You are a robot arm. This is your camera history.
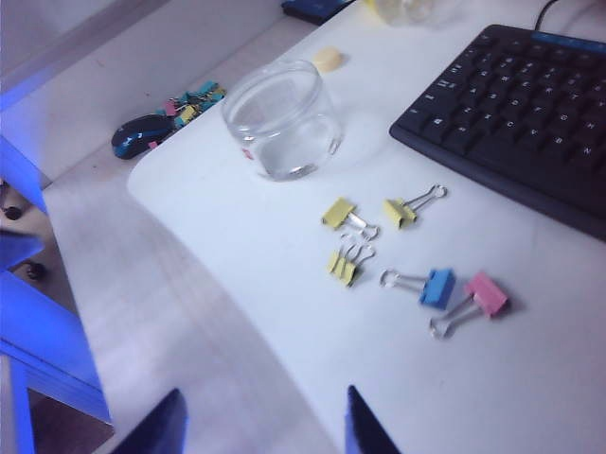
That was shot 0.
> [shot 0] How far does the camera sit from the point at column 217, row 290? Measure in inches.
17.1 in
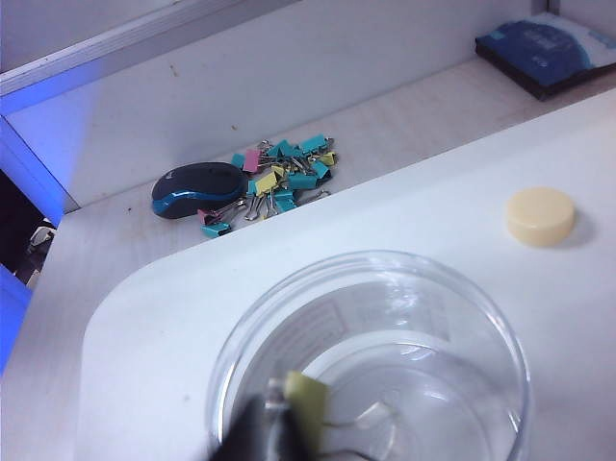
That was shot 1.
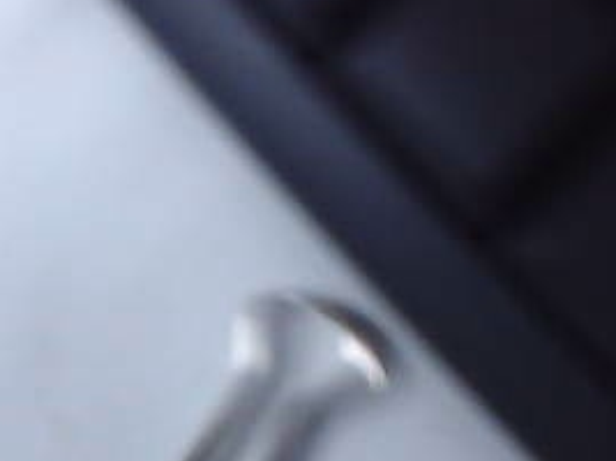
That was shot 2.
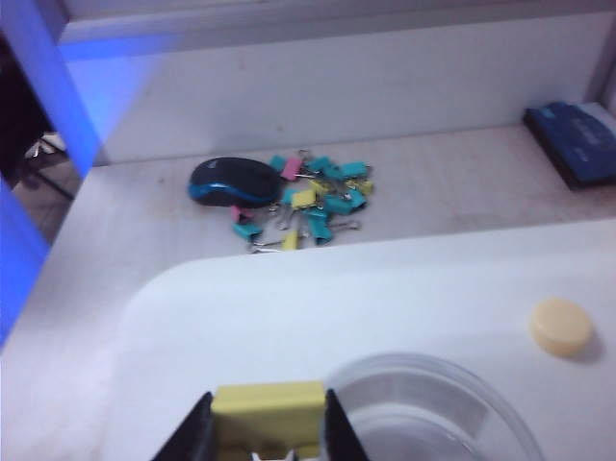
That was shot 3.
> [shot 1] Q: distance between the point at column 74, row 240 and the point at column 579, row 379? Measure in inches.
18.9 in
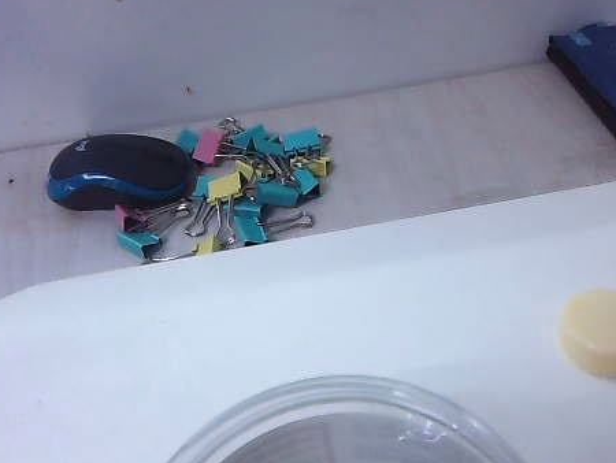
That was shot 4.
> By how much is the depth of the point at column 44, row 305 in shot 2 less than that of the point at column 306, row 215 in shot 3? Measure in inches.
12.4 in
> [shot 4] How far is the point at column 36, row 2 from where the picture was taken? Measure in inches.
17.1 in
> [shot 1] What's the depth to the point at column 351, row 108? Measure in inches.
19.9 in
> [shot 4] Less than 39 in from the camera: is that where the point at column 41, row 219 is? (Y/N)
Y
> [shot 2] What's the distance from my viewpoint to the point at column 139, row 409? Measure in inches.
4.5 in
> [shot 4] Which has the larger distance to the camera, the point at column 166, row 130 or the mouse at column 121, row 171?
The point at column 166, row 130
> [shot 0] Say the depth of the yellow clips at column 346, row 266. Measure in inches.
12.6 in
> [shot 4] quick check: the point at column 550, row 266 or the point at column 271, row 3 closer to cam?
The point at column 550, row 266
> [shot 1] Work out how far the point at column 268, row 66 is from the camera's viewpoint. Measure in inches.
18.4 in
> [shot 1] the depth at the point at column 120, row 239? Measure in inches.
18.0 in
